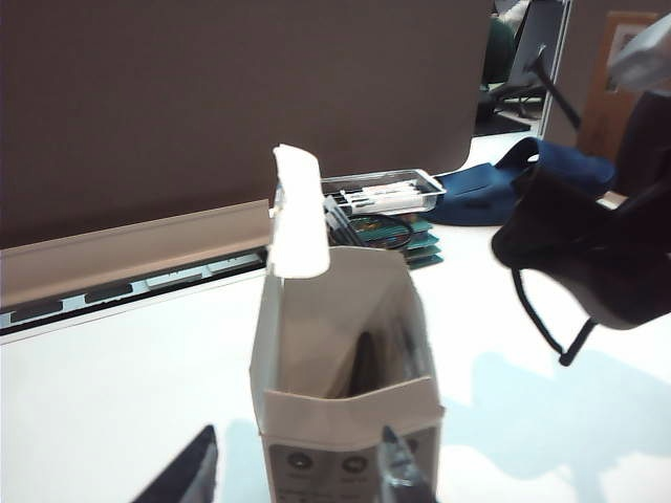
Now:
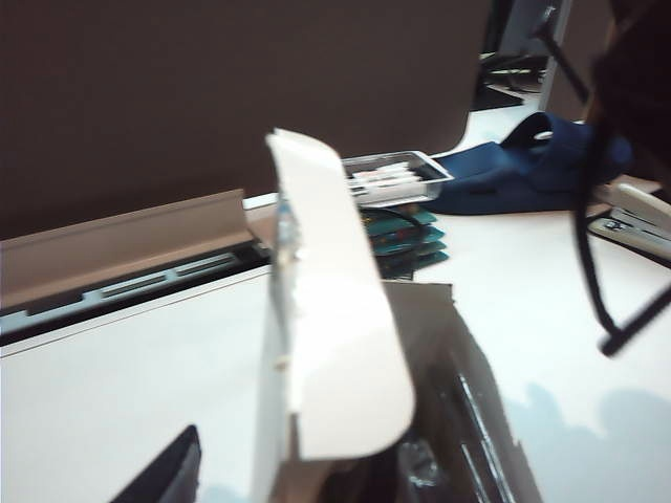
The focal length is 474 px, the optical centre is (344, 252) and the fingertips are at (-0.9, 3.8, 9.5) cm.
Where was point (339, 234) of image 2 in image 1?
[307, 200]
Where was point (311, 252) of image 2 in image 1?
[290, 205]
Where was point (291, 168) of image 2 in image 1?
[285, 166]
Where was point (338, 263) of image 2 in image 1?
[303, 212]
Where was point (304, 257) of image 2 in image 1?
[286, 207]
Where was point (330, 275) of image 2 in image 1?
[298, 216]
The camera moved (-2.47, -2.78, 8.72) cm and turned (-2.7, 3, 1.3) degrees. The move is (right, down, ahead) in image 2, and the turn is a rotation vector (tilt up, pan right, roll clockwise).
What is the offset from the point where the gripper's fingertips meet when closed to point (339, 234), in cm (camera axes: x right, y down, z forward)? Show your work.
Match in image 1: (307, 200)
Lens distortion: small
With the camera's turn undone = (307, 200) rotated by (2.7, -3, -1.3) degrees = (280, 178)
Parallax in x = 280 - 339 = -59 px
Pixels from centre = 280 - 344 = -64 px
Depth = (focal length · move right - pixels from centre · move ahead) / parallax = (474 · (-2.47) - (-64) · 8.72) / (-59) = (-1170.78 - (-558.08)) / (-59) = -612.7 / (-59) = 10.4 cm
Right of the camera = (x - centre x) · depth / focal length = (339 - 344) · 10.4 / 474 = -0.1 cm
Down from the camera = (y - centre y) · depth / focal length = (234 - 252) · 10.4 / 474 = -0.4 cm
Offset = (right, down, depth) - fingertips = (-0.1, -0.4, 10.4) - (-0.9, 3.8, 9.5) = (0.8, -4.2, 0.9) cm
Between the fingers? no
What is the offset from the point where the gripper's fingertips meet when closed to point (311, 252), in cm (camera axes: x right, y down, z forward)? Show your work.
Match in image 1: (290, 205)
Lens distortion: small
With the camera's turn undone = (290, 205) rotated by (2.7, -3, -1.3) degrees = (263, 183)
Parallax in y = 183 - 252 = -69 px
Pixels from centre = 183 - 252 = -69 px
Depth = (focal length · move down - pixels from centre · move ahead) / parallax = (474 · (-2.78) - (-69) · 8.72) / (-69) = (-1317.72 - (-601.68)) / (-69) = -716.04 / (-69) = 10.4 cm
Right of the camera = (x - centre x) · depth / focal length = (311 - 344) · 10.4 / 474 = -0.7 cm
Down from the camera = (y - centre y) · depth / focal length = (252 - 252) · 10.4 / 474 = 0.0 cm
Offset = (right, down, depth) - fingertips = (-0.7, 0.0, 10.4) - (-0.9, 3.8, 9.5) = (0.2, -3.8, 0.9) cm
Between the fingers? no
